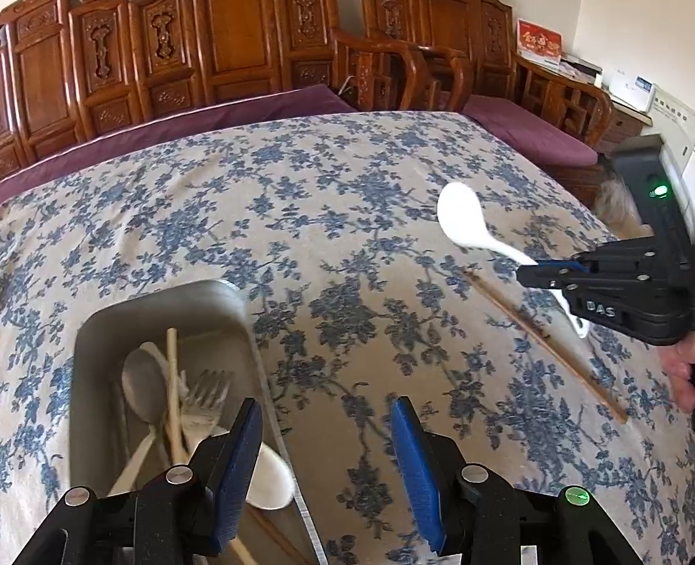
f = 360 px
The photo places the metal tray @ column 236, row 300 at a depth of twenty-three centimetres.
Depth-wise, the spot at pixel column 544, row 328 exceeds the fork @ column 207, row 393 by seven centimetres.
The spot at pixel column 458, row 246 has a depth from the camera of thirty-five centimetres.
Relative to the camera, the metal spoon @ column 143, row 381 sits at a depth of twenty-one centimetres.
